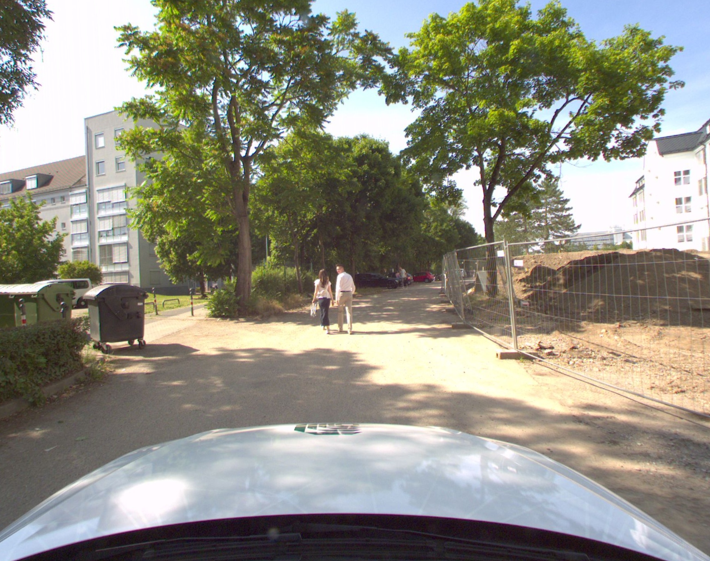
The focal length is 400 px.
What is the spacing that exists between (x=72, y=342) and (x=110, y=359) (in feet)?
6.20

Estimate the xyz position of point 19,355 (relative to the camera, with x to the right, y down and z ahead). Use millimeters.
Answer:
(-4109, 904, 4508)

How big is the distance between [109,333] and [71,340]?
2585mm

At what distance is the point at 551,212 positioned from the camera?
68208 mm

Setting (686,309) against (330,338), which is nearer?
(330,338)

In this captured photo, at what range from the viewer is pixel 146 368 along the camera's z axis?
21.3ft

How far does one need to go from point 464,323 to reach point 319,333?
12.2 ft

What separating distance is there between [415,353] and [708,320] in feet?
24.7

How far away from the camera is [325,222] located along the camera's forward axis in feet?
86.0

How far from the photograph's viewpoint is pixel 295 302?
17827mm

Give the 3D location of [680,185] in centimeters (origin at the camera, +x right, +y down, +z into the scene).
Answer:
(4621, -1351, 6125)

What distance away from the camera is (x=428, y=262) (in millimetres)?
67231

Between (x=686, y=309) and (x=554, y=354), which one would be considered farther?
(x=686, y=309)

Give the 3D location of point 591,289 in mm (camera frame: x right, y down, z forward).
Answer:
(7850, 279, 14196)

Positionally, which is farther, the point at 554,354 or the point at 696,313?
the point at 696,313

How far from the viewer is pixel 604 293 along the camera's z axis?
533 inches

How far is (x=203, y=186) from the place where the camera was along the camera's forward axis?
1454 cm

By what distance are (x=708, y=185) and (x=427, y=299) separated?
198 ft

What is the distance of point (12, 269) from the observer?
2793 cm

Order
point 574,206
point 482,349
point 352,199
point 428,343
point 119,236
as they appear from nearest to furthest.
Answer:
1. point 482,349
2. point 428,343
3. point 352,199
4. point 119,236
5. point 574,206

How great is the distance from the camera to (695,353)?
7.10m

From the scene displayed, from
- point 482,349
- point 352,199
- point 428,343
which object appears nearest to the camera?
point 482,349

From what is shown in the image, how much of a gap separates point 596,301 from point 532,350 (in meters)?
8.08
